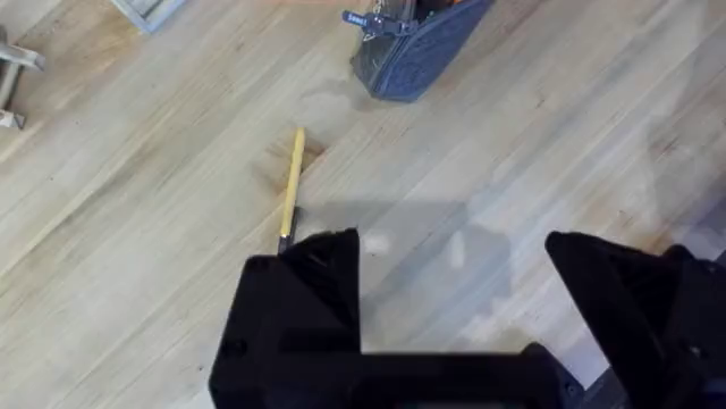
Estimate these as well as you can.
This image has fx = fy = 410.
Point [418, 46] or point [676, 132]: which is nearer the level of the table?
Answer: point [676, 132]
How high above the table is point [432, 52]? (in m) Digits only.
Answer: 0.062
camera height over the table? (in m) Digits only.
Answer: 0.429
